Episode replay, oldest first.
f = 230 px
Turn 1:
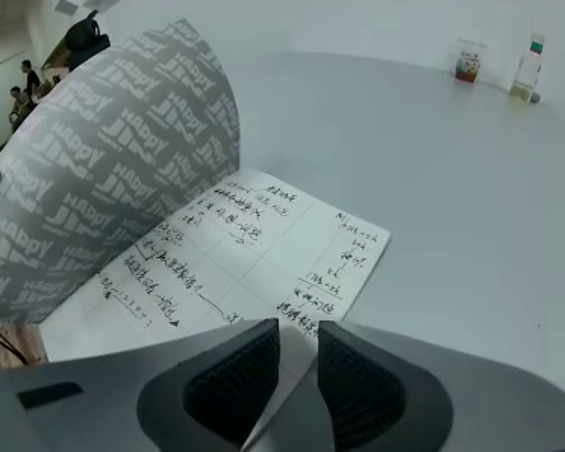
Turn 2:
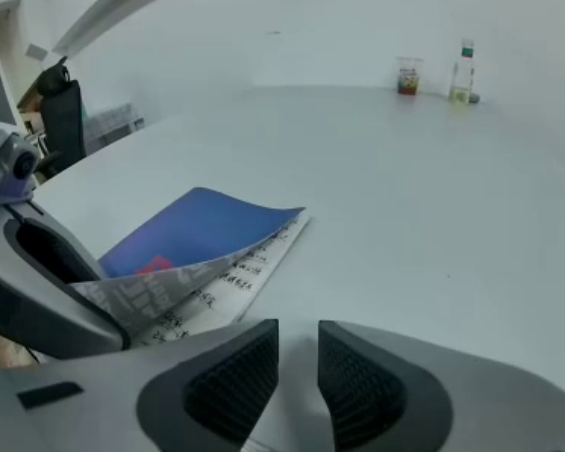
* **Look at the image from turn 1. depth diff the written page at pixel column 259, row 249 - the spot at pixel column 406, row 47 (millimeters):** -441
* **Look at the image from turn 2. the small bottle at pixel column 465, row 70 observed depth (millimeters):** 471
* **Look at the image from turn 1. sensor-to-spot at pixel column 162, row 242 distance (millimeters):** 162
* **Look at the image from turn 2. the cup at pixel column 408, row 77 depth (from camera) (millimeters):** 592
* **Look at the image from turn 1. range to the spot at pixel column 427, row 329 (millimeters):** 105
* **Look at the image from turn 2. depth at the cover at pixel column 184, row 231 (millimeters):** 205
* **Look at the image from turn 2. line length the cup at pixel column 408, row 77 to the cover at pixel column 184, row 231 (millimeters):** 791
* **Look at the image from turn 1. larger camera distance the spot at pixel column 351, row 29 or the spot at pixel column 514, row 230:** spot at pixel column 351, row 29
